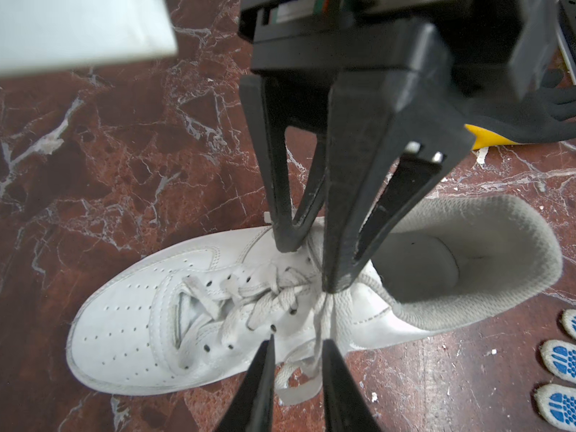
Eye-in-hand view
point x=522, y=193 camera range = 25.2 centimeters
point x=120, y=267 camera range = 21.5 centimeters
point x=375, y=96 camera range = 5.8 centimeters
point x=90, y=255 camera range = 21.7 centimeters
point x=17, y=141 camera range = 24.6 centimeters
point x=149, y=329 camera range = 14.5 centimeters
